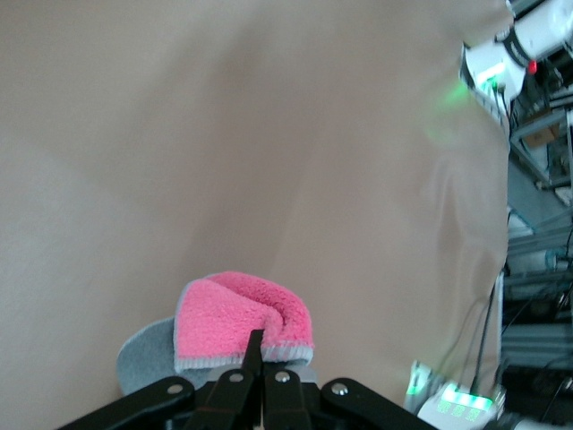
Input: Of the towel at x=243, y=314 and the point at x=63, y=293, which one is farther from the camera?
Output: point at x=63, y=293
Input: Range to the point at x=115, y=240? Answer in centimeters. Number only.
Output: 40.6
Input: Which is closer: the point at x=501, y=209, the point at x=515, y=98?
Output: point at x=501, y=209
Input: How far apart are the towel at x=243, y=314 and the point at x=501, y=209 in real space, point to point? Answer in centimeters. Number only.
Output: 97.7
